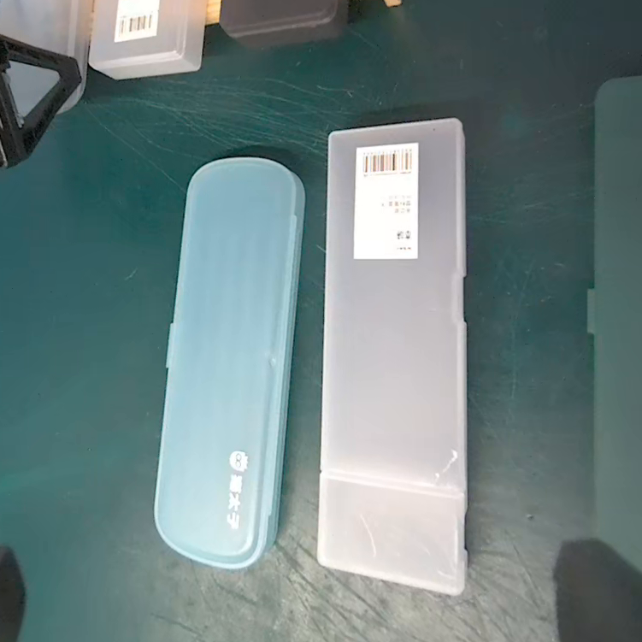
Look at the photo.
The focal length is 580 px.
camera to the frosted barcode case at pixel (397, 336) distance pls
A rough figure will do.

11 in

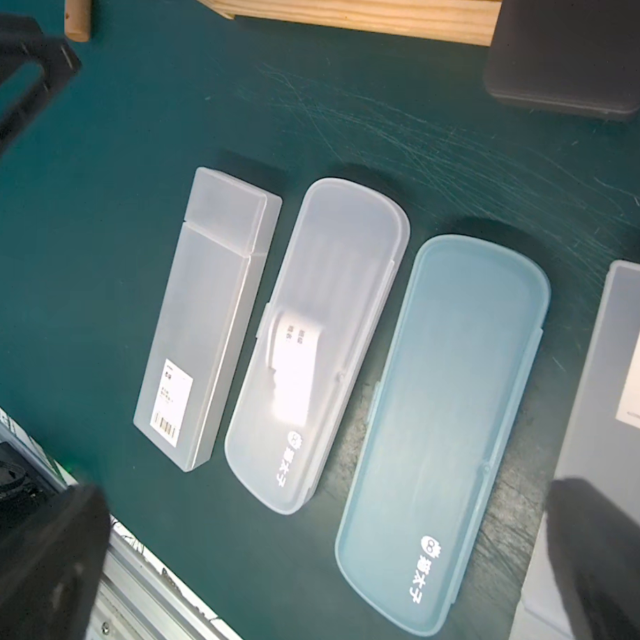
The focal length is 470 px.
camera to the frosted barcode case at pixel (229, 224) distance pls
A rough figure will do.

14 in

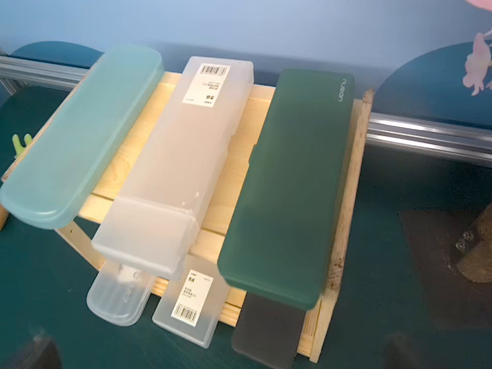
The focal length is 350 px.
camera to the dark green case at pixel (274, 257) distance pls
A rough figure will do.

10 in

